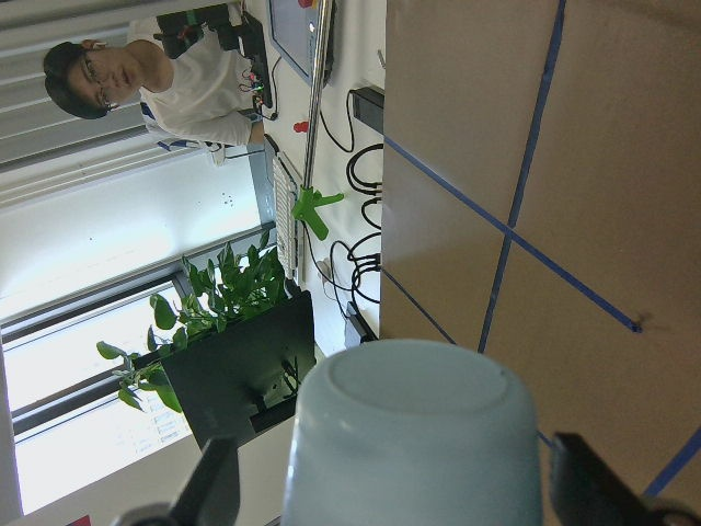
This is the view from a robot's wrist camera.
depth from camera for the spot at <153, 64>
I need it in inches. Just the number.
54.2
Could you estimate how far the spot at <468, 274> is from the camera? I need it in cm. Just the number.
63.5
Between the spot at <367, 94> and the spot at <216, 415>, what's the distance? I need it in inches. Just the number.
29.9
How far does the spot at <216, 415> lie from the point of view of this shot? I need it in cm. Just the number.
112.7
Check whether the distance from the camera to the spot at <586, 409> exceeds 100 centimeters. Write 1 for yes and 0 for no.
0
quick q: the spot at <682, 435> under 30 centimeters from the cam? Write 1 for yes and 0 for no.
0
